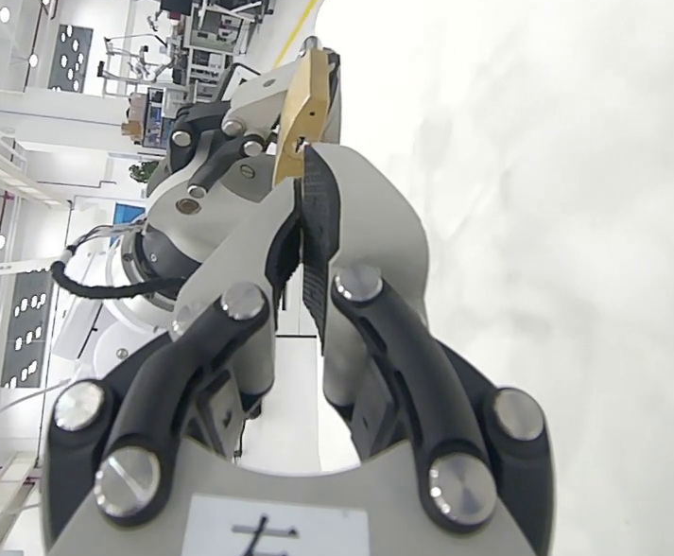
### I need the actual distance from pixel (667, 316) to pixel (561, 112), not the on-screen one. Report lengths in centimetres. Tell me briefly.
About 10.5 cm.

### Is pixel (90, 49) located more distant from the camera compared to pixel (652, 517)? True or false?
True

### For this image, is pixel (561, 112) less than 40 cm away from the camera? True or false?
True

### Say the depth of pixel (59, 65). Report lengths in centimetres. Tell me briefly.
It's about 528.3 cm away.

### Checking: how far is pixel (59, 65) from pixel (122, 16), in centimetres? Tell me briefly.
Just about 113.5 cm.

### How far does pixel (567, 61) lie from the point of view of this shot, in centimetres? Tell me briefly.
Its depth is about 22.3 cm.

